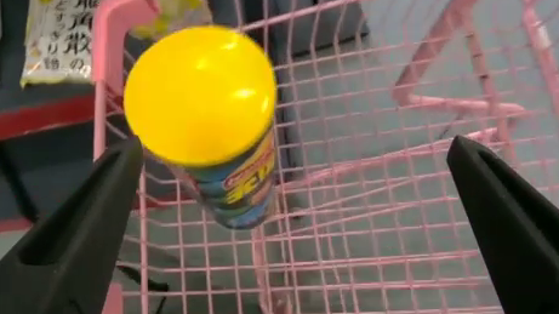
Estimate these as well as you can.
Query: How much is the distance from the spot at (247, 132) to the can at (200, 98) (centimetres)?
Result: Approx. 2.5 cm
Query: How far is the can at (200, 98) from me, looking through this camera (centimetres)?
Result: Approx. 17.3 cm
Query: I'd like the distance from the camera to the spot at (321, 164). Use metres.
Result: Approx. 0.971 m
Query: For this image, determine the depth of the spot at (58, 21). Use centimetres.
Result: Approx. 57.3 cm
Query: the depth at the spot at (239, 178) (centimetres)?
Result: Approx. 21.4 cm
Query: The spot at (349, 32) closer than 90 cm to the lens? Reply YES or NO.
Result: NO
